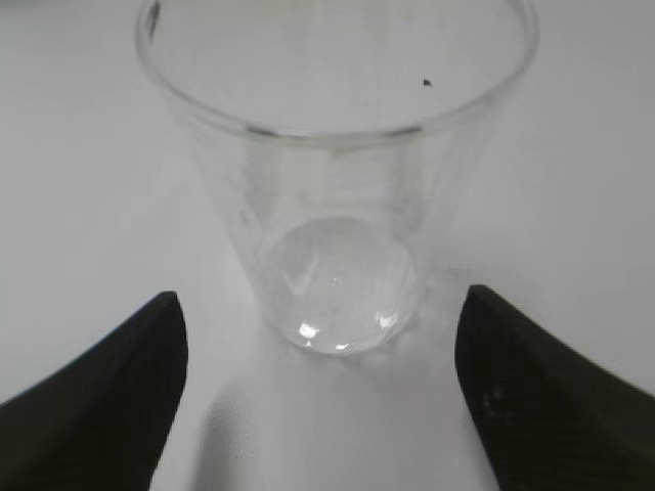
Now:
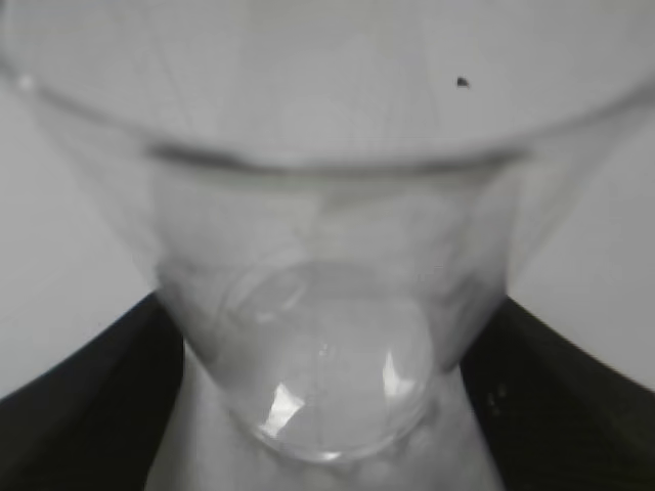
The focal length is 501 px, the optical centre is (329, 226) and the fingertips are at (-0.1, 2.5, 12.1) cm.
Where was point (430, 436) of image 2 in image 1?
[412, 338]
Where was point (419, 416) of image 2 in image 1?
[404, 323]
